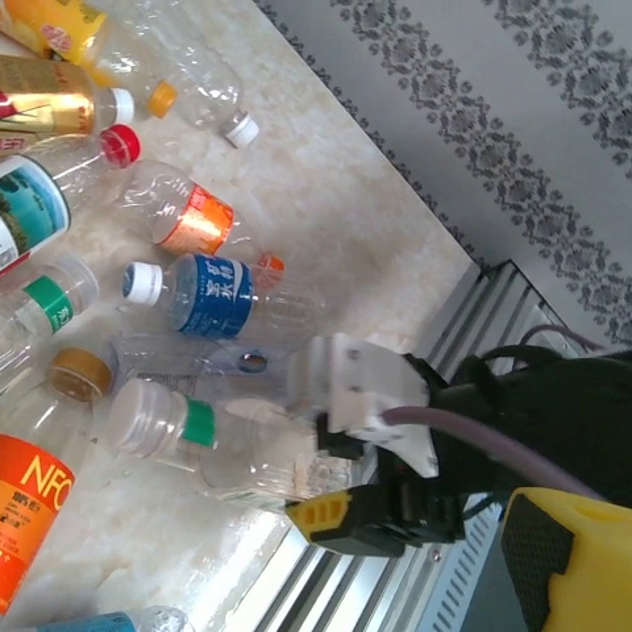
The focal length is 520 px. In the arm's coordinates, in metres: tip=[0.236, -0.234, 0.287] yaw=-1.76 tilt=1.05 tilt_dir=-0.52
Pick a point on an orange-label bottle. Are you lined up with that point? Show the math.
Orange-label bottle: pixel (15, 520)
Going straight down, the gripper lands at: (32, 569)
Gap right in the image ≈ -0.015 m
Gap up in the image ≈ 0.021 m
Image right, in the arm's axes = (cos(yaw), sin(yaw)) = (cos(-1.76), sin(-1.76)) = (-0.188, -0.982)
Image up, in the arm's axes = (-sin(yaw), cos(yaw)) = (0.982, -0.188)
Move = gap right × image right + gap up × image up = -0.015 × (-0.188, -0.982) + 0.021 × (0.982, -0.188) = (0.023, 0.011) m
Goal = tip + move = (0.236, -0.234) + (0.023, 0.011) = (0.259, -0.223) m
Length of the move = √(0.023² + 0.011²) = 0.025 m
Lined up (within 0.02 m)? 0.025 ≥ 0.02, so no
